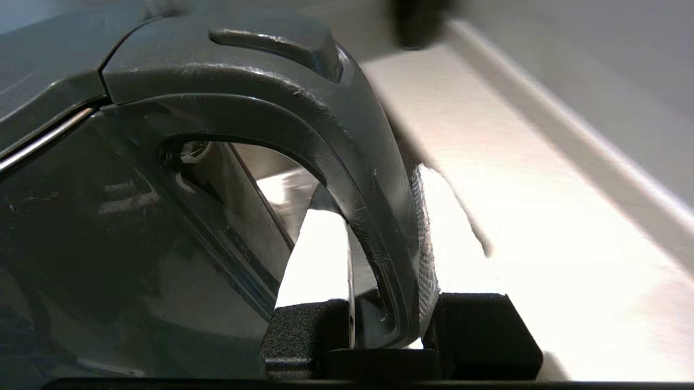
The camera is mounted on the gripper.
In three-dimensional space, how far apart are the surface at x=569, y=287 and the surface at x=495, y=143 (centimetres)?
21.8 centimetres
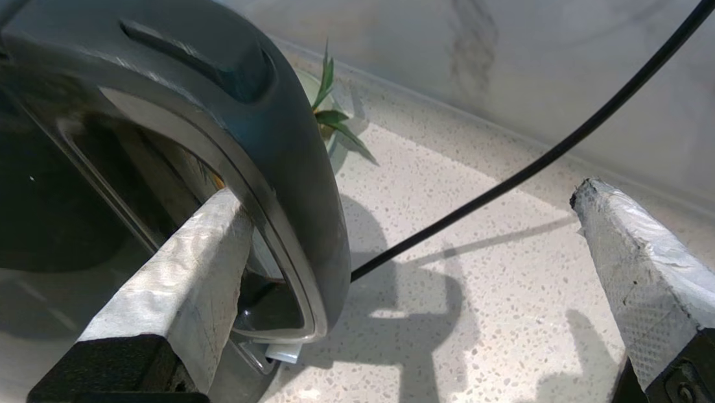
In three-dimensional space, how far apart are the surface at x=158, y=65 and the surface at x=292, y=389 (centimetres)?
26.7 centimetres
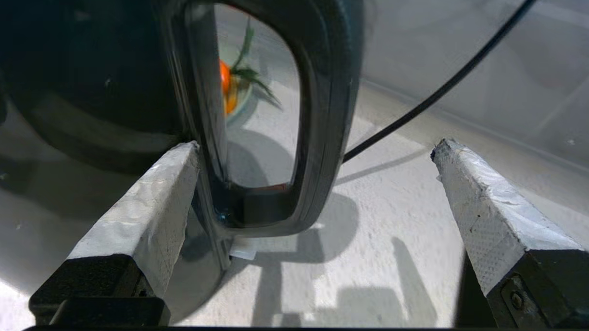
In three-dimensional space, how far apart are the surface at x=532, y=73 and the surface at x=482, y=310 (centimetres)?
22.6 centimetres
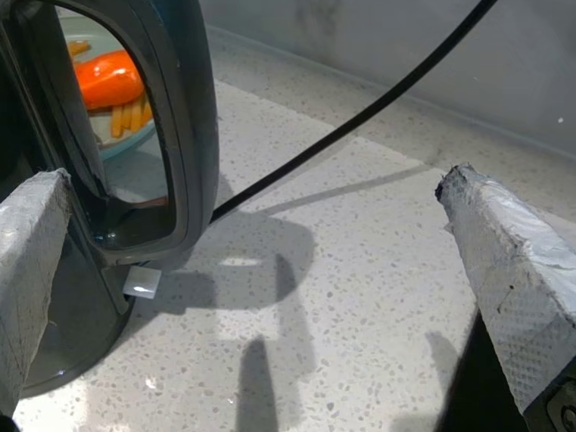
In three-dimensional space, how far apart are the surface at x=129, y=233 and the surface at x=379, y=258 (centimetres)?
21.6 centimetres
